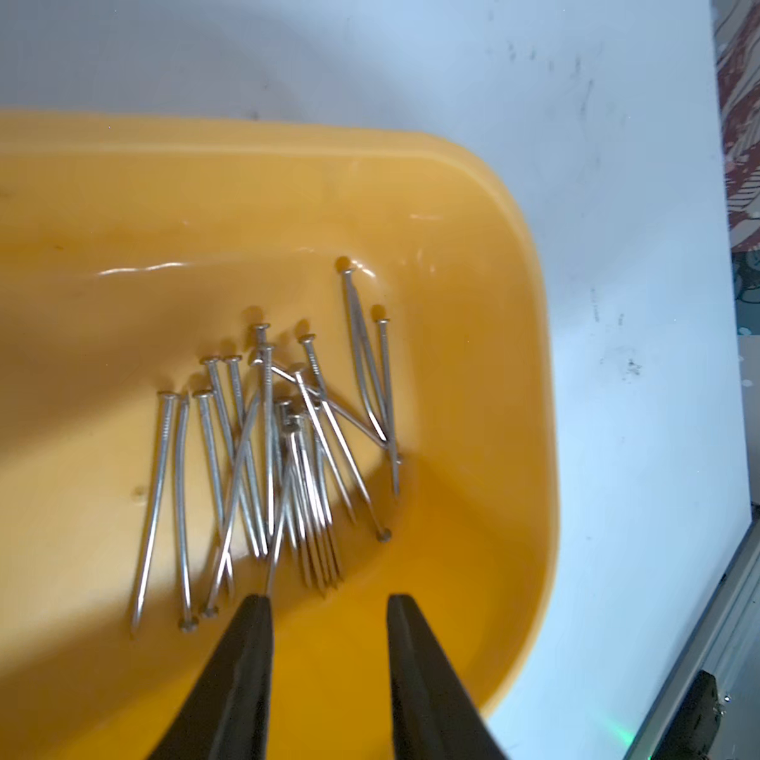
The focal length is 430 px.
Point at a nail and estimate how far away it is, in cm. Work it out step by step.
Pixel: (166, 397)
Edges: (139, 621), (169, 392)
Span in the image = sqrt((169 - 139)^2 + (621 - 392)^2) = 231 px
Real span: about 7.1 cm
Distance from the camera = focal length * real span / span in the image = 430 * 7.1 / 231 = 13.2 cm
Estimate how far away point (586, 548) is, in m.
0.291
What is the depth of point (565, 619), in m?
0.283
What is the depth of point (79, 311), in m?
0.124
